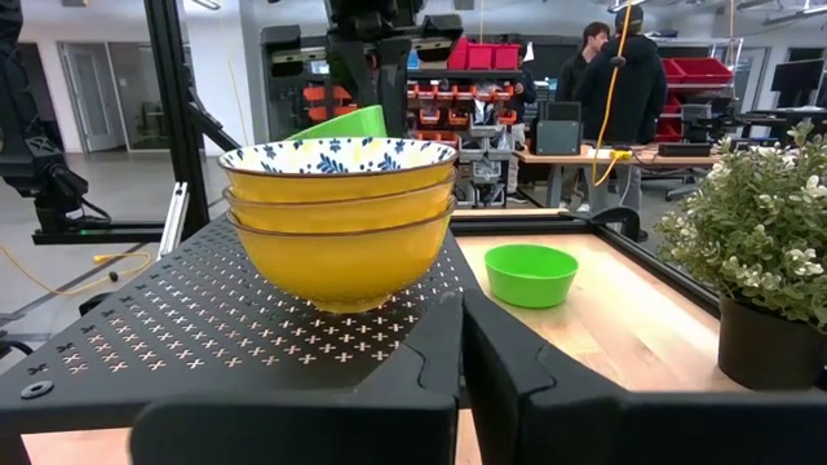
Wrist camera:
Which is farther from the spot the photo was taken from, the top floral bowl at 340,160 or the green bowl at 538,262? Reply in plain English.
Comparing how far the top floral bowl at 340,160 and the green bowl at 538,262 are from the camera, the farther is the green bowl.
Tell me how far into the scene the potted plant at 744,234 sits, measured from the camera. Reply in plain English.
Along the camera's viewing axis, the potted plant at 744,234 is 325 mm out.
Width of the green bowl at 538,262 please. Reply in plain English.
The green bowl at 538,262 measures 104 mm across.
